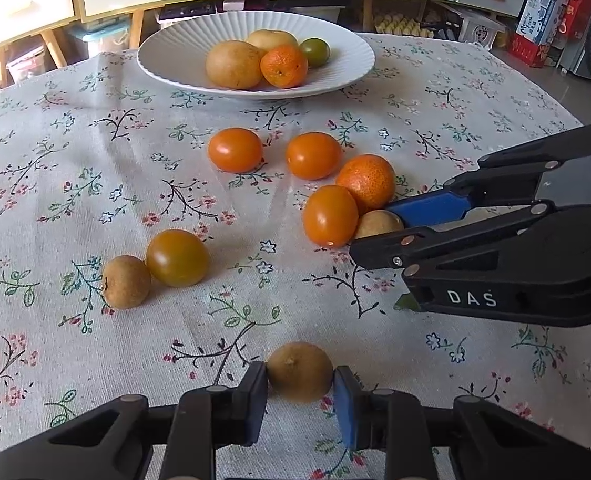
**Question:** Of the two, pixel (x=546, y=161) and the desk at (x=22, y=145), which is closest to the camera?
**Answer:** pixel (x=546, y=161)

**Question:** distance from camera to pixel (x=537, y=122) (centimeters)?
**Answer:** 38.5 cm

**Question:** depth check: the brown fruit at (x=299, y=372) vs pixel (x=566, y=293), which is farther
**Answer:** the brown fruit at (x=299, y=372)

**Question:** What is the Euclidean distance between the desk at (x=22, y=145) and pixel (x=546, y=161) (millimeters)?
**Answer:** 362 mm

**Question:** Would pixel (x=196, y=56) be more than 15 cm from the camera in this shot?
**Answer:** yes

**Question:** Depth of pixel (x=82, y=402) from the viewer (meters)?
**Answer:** 0.143 m

